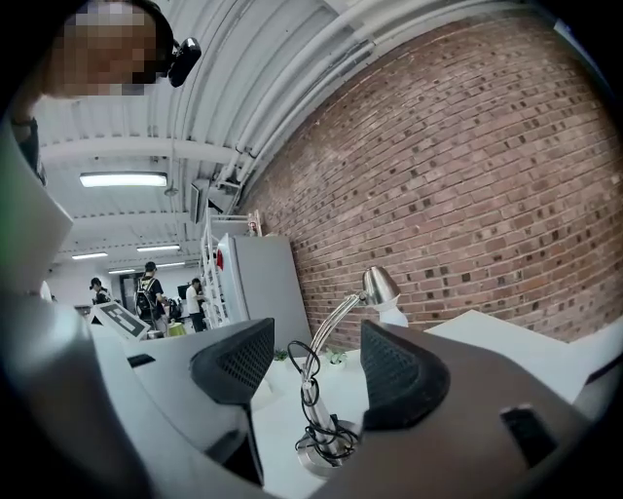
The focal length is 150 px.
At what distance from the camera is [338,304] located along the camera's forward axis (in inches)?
42.19

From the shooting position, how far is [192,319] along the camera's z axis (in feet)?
8.755

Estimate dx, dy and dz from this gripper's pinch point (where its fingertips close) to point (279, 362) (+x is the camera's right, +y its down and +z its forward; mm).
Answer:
(-144, 480, 466)

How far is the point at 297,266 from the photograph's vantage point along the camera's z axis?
4.535ft

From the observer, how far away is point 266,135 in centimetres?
123.2

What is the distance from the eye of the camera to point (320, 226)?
1.148 meters

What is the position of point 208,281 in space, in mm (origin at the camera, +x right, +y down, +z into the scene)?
(-1553, 509, 1912)

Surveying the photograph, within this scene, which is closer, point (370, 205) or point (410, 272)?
point (410, 272)

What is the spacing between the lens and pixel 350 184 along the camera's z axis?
3.075ft

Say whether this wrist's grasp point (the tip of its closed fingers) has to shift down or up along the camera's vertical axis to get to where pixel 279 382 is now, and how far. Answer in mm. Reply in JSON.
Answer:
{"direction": "down", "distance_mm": 480}

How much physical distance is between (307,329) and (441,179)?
1.440m

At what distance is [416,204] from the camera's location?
66.9cm

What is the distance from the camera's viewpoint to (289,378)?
0.465 m

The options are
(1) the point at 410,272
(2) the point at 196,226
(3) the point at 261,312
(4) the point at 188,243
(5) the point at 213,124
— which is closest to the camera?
(1) the point at 410,272

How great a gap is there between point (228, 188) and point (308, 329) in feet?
7.245

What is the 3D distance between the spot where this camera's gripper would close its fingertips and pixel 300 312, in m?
1.215

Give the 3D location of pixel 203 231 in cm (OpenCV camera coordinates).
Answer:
(-311.7, -45.3, 366.0)

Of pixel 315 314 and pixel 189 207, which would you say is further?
pixel 189 207

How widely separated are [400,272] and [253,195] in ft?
6.732

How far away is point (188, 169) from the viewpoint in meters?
1.647

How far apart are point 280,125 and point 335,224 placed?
1.116m

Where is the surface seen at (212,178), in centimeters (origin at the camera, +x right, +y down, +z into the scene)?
(-162.3, -111.5, 200.1)

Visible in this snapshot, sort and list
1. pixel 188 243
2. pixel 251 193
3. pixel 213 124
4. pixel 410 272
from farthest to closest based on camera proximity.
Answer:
pixel 188 243
pixel 251 193
pixel 213 124
pixel 410 272

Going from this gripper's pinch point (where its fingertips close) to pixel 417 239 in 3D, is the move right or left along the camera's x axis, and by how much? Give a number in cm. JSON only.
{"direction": "right", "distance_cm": 56.1}

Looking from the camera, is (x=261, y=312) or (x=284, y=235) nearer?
(x=261, y=312)

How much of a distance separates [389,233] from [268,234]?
136.7 centimetres

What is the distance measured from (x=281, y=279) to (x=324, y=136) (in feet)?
4.059
